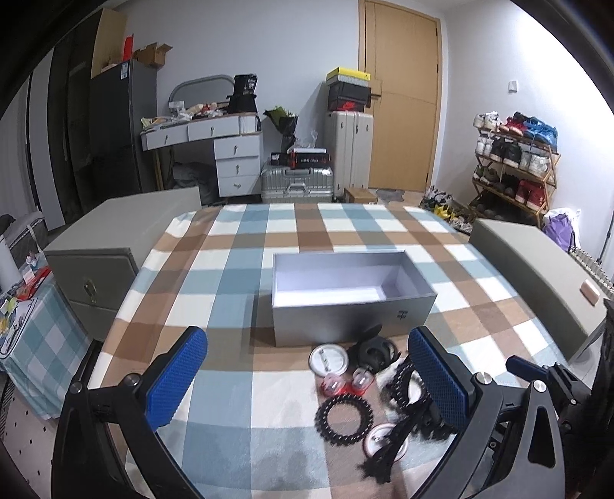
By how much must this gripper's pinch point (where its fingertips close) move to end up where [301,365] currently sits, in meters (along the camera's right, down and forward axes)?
(-0.006, 0.076, 0.106)

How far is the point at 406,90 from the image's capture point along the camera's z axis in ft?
5.58

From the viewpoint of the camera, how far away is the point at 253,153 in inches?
61.77

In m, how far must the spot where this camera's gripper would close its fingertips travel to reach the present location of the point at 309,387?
0.12

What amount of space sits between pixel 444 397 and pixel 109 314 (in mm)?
678

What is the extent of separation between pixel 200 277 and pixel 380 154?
88.28 inches

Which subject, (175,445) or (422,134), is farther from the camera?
(422,134)

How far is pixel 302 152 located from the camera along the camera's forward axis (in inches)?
54.77

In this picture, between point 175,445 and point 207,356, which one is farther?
point 207,356

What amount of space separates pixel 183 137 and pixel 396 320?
1815 mm

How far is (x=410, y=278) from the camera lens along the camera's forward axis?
0.30 metres

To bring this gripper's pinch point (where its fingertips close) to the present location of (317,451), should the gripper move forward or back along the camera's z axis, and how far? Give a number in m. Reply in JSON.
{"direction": "forward", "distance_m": 0.026}

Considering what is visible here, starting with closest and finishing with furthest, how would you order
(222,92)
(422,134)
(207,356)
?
(207,356)
(222,92)
(422,134)

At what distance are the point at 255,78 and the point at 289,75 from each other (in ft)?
1.56

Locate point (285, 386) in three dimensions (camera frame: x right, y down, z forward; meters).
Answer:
(-0.022, 0.125, 0.214)

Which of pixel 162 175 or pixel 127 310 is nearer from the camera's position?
pixel 127 310

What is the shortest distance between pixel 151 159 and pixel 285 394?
215.0 cm

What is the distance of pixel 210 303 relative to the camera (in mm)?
308

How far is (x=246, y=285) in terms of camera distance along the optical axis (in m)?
0.34

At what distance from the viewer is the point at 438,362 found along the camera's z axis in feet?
0.25

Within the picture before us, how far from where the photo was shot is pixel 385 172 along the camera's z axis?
7.234 feet

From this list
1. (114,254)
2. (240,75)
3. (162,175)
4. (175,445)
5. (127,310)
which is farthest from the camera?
(162,175)

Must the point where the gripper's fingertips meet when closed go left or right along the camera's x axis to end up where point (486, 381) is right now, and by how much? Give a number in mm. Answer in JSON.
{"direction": "right", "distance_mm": 64}

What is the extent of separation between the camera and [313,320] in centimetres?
23.4

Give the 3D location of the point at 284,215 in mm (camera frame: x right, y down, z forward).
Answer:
(-54, -114, 562)

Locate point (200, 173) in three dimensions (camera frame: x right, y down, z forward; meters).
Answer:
(-0.905, -0.755, 1.764)

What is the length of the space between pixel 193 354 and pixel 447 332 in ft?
0.99
